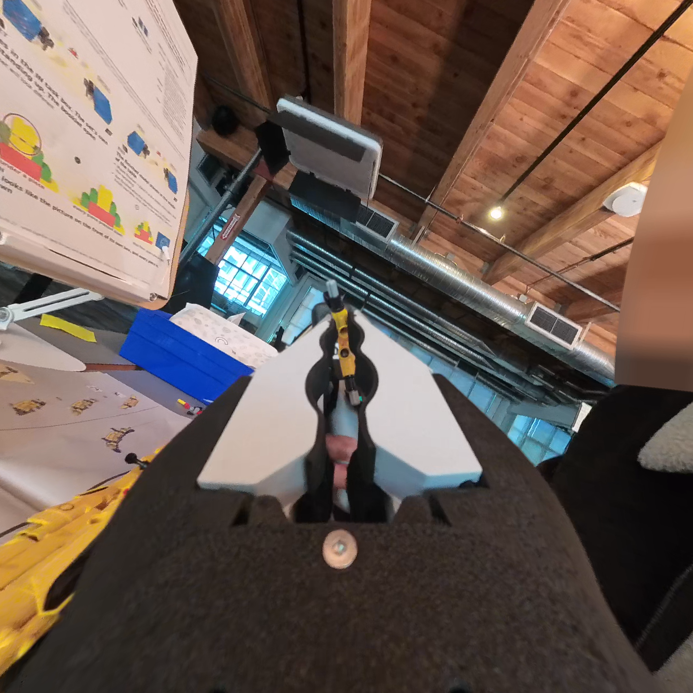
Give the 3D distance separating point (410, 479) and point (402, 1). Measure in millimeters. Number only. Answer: 3338
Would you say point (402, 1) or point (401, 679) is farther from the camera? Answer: point (402, 1)
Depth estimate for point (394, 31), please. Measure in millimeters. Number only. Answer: 2343
